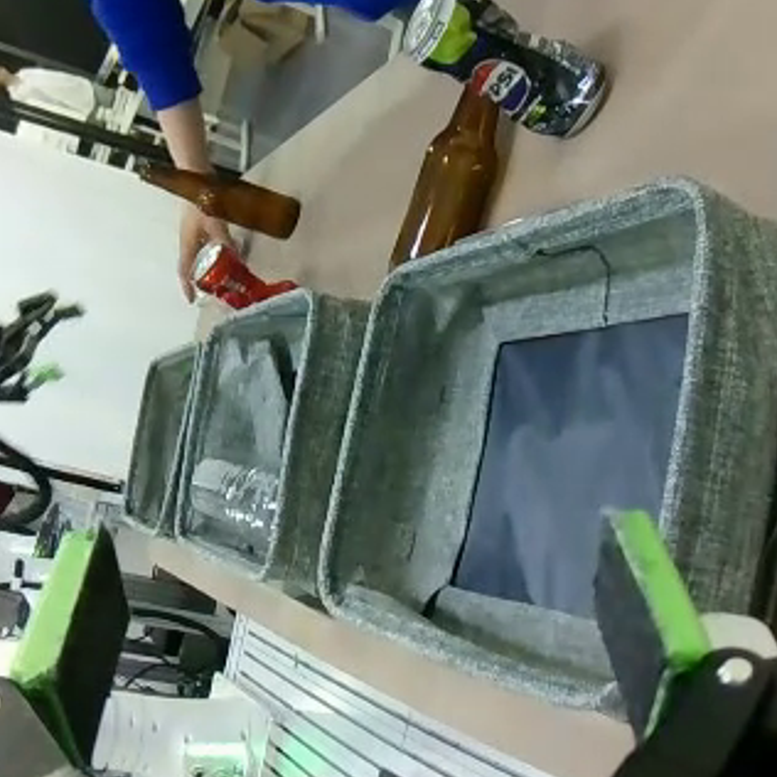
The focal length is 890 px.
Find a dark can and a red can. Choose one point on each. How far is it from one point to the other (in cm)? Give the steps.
Dark can: pixel (544, 84), depth ≈ 54.6 cm
Red can: pixel (222, 274), depth ≈ 91.7 cm
Gap in the image plane ≈ 27.2 cm
Depth gap = 91.7 - 54.6 = 37.1 cm
Distance = √(gap in the image plane² + depth gap²) = √(27.2² + 37.1²) = 46.0 cm
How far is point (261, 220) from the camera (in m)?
1.05
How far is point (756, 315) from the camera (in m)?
0.33
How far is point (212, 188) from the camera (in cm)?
102.2
